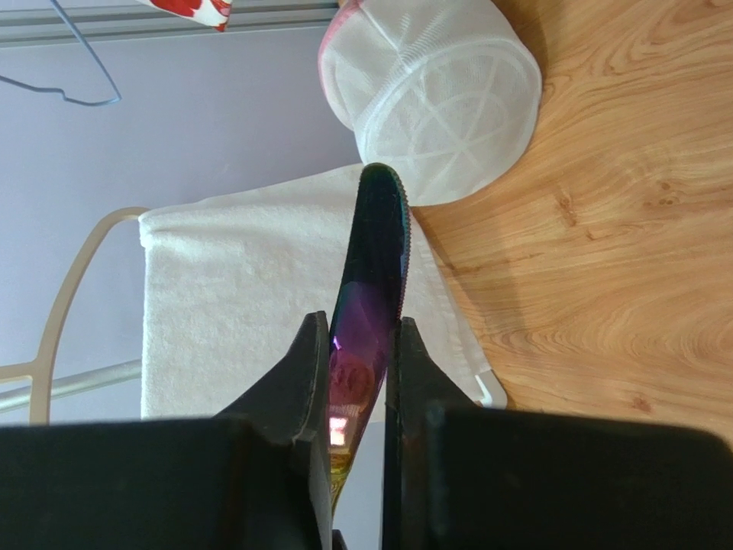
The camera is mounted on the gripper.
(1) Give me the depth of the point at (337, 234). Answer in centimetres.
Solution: 61.1 centimetres
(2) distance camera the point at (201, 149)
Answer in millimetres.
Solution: 685 millimetres
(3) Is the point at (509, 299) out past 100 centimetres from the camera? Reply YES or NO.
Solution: NO
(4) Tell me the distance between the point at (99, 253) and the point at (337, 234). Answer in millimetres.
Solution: 311 millimetres
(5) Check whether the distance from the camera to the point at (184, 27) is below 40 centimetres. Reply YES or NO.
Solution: NO
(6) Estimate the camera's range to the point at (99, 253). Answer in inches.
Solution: 24.7 inches
